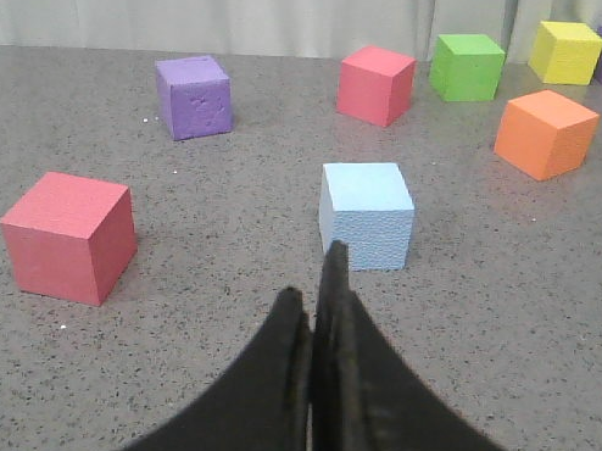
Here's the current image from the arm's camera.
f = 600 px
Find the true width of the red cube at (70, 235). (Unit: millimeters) 93 mm
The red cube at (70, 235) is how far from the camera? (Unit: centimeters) 37.0 cm
